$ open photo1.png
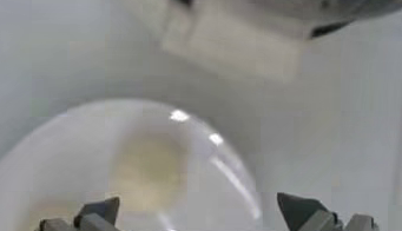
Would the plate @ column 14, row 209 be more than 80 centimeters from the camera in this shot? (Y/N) N.
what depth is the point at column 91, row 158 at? About 40.6 centimeters.
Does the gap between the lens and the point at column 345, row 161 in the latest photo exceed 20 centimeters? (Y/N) Y.
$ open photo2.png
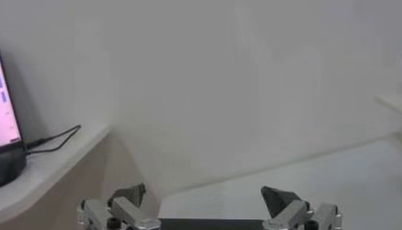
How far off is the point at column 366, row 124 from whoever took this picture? About 64.6 centimeters.
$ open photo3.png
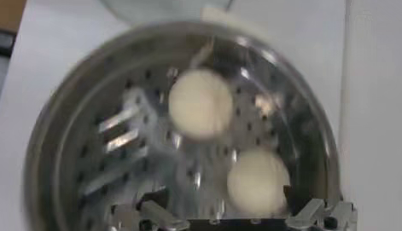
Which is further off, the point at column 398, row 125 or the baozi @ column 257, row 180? The point at column 398, row 125.
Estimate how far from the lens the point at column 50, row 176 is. About 27.3 centimeters.
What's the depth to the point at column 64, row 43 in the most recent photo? About 47.2 centimeters.
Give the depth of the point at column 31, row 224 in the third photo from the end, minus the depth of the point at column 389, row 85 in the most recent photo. -18.3 centimeters.
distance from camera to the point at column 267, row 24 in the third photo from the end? About 25.6 centimeters.
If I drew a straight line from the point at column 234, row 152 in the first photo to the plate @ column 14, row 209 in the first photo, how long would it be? About 23.8 centimeters.
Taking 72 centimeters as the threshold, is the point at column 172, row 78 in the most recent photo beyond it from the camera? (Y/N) N.
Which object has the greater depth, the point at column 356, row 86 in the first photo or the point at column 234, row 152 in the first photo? The point at column 356, row 86 in the first photo.
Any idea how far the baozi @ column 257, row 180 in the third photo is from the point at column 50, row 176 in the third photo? About 20.7 centimeters.
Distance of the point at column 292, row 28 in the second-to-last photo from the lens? About 60.6 centimeters.
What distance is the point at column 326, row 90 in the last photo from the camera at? About 55.9 centimeters.
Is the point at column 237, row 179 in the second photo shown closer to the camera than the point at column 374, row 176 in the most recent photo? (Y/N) N.
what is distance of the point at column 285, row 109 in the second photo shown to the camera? About 64.8 centimeters.
